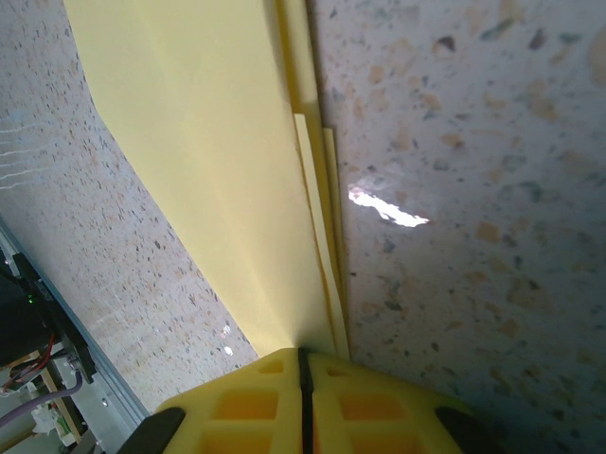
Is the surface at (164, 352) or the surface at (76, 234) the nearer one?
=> The surface at (164, 352).
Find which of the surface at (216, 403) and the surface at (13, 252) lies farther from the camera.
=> The surface at (13, 252).
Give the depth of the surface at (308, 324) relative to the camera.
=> 8.5 cm.
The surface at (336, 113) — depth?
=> 6.0 cm.
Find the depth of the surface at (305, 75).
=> 6.0 cm.
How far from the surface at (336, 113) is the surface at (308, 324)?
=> 4.8 cm.
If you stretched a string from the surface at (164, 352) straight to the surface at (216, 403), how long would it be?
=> 13.5 cm.
